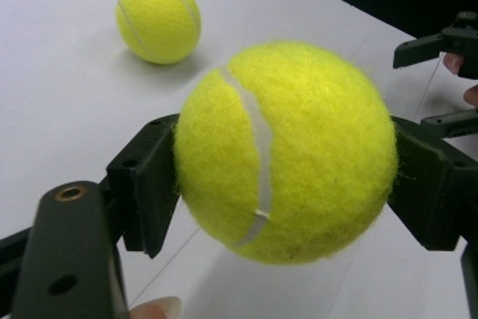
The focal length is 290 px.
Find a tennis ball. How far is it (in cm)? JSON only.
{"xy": [286, 153], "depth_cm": 7.4}
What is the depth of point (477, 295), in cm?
6.7
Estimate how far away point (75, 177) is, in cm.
18.0
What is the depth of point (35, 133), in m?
0.192
